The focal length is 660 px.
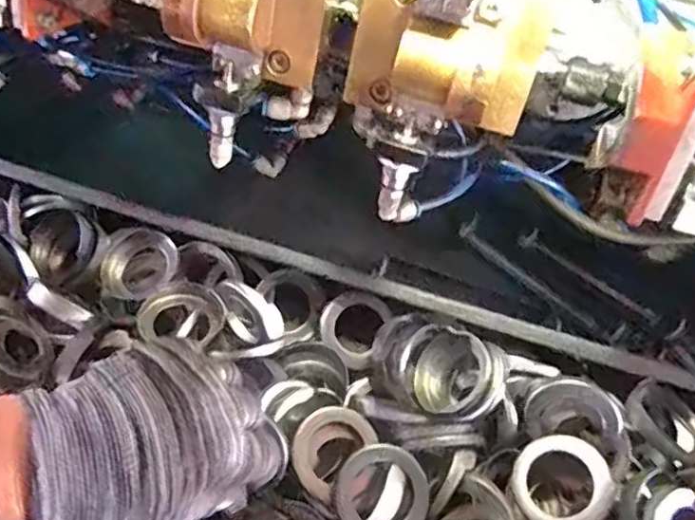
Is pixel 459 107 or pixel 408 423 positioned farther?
pixel 408 423

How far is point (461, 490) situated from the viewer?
373 millimetres

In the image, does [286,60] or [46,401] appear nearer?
[46,401]

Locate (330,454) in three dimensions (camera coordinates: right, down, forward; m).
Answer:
(-0.011, 0.116, 0.403)

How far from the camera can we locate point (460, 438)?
1.275 ft

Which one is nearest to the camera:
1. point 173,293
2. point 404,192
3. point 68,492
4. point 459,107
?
point 68,492

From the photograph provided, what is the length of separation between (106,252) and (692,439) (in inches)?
15.57

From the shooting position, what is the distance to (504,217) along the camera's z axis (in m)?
0.858

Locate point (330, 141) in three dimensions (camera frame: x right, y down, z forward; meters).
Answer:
(-0.021, -0.146, 0.808)

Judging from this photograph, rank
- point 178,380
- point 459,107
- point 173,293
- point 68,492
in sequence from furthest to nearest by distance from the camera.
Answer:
point 173,293 > point 459,107 > point 178,380 > point 68,492

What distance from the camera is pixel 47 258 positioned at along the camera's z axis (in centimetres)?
47.8

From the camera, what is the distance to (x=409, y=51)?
1.074 ft

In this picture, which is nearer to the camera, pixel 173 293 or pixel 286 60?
pixel 286 60

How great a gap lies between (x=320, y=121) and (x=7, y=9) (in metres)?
0.223

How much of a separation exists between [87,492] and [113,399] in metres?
0.039

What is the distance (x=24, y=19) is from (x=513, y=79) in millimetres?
279

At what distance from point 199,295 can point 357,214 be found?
437mm

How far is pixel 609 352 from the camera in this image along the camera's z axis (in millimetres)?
415

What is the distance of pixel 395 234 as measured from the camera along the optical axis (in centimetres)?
86.2

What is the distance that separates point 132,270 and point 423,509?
25.0 cm

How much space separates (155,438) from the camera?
0.286 meters

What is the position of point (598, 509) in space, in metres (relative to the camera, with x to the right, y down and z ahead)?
(0.133, 0.132, 0.366)

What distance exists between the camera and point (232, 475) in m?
0.307
